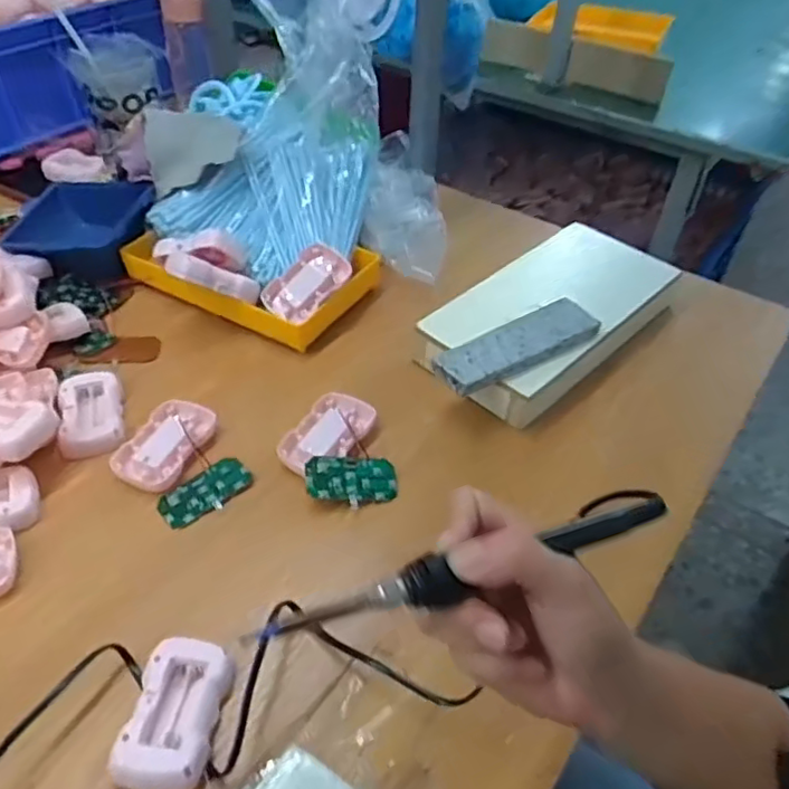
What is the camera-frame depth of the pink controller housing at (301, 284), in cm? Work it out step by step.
Edge pixels: (275, 315), (338, 252)
True size across the line of sight ≈ 8.9 cm
Size in the image = √((338 - 275)² + (315 - 252)²) = 89 px
Focal length ≈ 670 px
Depth = focal length × true size / size in the image = 670 × 8.9 / 89 = 67.0 cm
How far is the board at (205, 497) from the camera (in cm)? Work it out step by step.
Edge pixels: (164, 520), (246, 467)
True size across the line of sight ≈ 7.8 cm
Size in the image = √((246 - 164)² + (520 - 467)²) = 98 px
Depth = focal length × true size / size in the image = 670 × 7.8 / 98 = 53.3 cm
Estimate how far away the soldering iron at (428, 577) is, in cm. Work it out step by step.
Edge pixels: (244, 642), (667, 507)
True size across the line of sight ≈ 19.5 cm
Size in the image = √((667 - 244)² + (642 - 507)²) = 444 px
Depth = focal length × true size / size in the image = 670 × 19.5 / 444 = 29.4 cm
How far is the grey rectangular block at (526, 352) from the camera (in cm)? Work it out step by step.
Edge pixels: (444, 379), (589, 314)
True size across the line of sight ≈ 14.0 cm
Size in the image = √((589 - 444)² + (379 - 314)²) = 159 px
Depth = focal length × true size / size in the image = 670 × 14.0 / 159 = 59.0 cm
